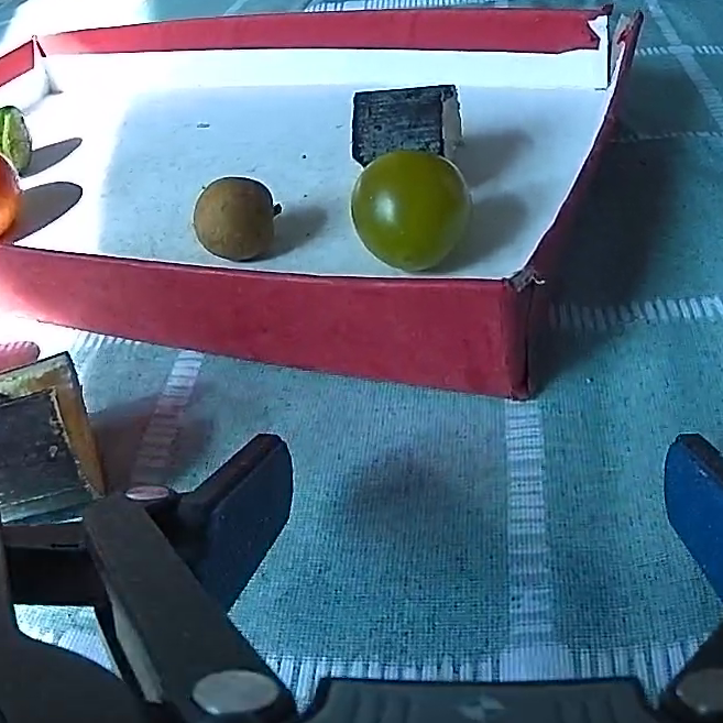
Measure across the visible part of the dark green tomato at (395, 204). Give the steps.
True size ≈ 3.3 cm
Edges: (354, 190), (465, 228)
Size in the image = √((465 - 354)² + (228 - 190)²) = 117 px
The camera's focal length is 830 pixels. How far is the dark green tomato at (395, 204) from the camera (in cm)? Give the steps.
Distance from the camera = focal length · true size / size in the image = 830 · 3.3 / 117 = 23.4 cm
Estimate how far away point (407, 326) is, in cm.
18.6
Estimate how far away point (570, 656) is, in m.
0.138
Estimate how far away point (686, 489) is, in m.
0.124
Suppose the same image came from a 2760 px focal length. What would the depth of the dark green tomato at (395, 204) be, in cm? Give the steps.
Distance from the camera = focal length · true size / size in the image = 2760 · 3.3 / 117 = 77.8 cm
